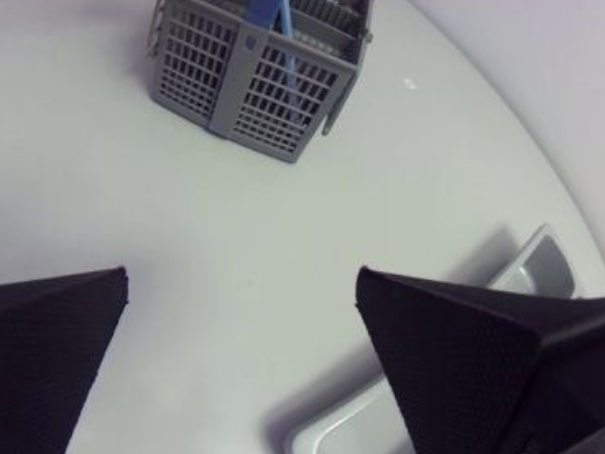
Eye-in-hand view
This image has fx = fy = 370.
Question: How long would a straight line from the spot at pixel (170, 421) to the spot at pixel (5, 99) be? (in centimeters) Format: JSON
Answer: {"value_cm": 29.6}

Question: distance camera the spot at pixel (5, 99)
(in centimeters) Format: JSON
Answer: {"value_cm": 23.8}

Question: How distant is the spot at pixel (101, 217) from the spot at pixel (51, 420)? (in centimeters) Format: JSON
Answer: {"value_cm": 20.8}

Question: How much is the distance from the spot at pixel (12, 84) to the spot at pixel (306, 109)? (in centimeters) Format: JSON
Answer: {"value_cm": 26.9}

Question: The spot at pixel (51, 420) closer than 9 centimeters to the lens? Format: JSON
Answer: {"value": true}

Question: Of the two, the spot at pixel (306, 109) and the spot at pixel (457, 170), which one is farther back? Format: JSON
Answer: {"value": "spot at pixel (457, 170)"}

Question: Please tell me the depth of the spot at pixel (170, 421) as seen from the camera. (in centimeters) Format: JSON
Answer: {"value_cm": 19.8}

